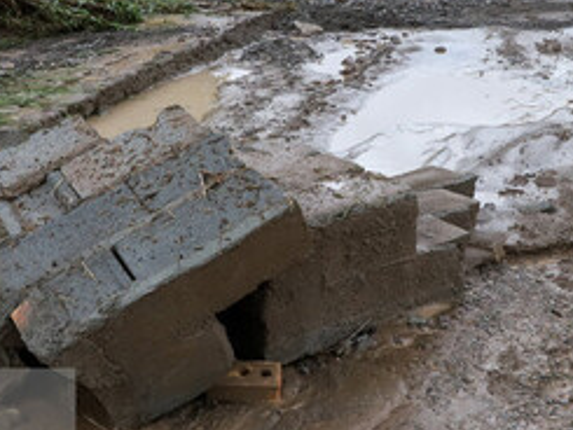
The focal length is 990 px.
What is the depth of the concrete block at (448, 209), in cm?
448.0
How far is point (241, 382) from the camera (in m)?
3.43
